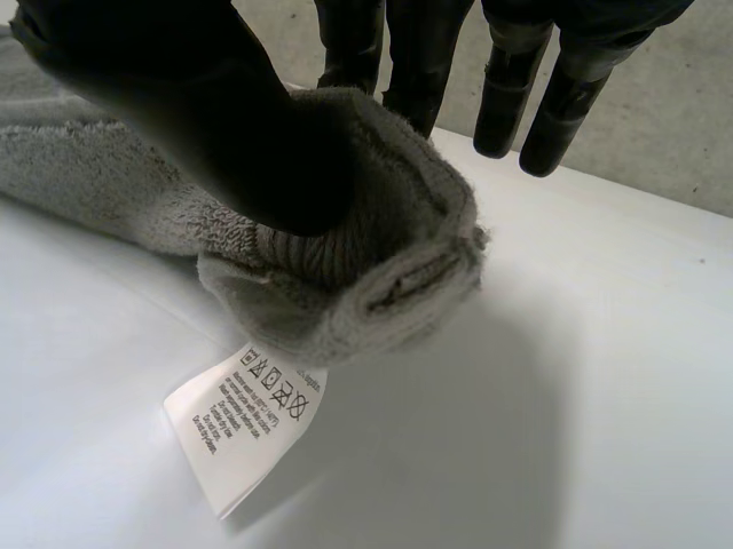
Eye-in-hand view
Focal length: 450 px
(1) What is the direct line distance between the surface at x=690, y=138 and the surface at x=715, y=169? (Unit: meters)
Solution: Roughly 0.044 m
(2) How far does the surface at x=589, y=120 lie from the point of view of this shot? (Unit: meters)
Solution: Roughly 0.545 m
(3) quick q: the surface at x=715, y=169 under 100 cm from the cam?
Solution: Yes
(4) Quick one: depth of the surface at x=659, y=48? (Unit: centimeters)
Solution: Roughly 48.9 cm
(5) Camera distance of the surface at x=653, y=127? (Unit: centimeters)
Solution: Roughly 51.5 cm
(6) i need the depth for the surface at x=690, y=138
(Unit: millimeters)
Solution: Roughly 502 mm
